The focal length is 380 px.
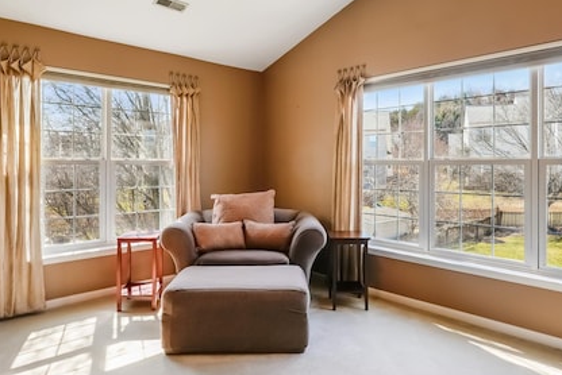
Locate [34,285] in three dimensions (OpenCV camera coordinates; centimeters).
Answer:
(-210, 83, 321)

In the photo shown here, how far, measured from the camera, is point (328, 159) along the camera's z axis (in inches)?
162

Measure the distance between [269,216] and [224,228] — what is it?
52 cm

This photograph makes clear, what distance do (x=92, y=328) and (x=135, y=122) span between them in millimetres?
2040

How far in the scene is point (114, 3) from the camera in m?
3.12

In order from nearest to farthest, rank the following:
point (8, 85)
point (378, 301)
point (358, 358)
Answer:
point (358, 358), point (8, 85), point (378, 301)

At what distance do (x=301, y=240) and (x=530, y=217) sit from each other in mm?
1774

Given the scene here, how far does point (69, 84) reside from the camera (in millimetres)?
3507

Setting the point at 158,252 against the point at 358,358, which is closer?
the point at 358,358

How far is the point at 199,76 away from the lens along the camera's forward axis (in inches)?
169

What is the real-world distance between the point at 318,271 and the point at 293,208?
80cm

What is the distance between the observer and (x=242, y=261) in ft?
10.6

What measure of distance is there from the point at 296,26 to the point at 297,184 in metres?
1.77

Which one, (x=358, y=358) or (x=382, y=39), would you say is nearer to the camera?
(x=358, y=358)

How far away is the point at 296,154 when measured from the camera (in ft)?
14.8

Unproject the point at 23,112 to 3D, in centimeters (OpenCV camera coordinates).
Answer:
(-217, -63, 314)

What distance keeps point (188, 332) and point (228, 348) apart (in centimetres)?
29

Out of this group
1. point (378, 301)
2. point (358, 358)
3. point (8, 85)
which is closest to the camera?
point (358, 358)

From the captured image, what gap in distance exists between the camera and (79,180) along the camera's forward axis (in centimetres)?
359

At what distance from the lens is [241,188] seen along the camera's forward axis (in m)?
4.75

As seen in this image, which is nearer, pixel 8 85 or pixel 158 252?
pixel 8 85

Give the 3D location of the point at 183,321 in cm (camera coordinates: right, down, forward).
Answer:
(-65, 90, 253)

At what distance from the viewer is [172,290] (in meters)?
2.56
